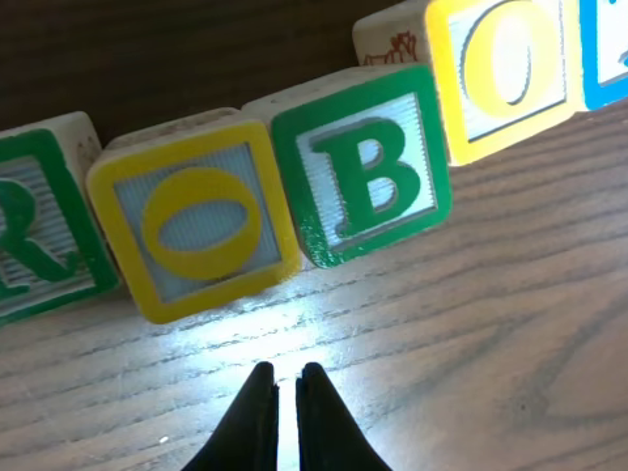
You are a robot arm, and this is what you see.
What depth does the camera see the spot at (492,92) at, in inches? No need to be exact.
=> about 3 in
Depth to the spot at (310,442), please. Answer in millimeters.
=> about 64 mm
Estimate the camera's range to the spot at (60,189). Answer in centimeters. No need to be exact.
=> about 6 cm
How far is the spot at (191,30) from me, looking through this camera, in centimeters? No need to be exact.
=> about 9 cm
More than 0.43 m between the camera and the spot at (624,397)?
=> no
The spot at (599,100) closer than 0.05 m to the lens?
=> no
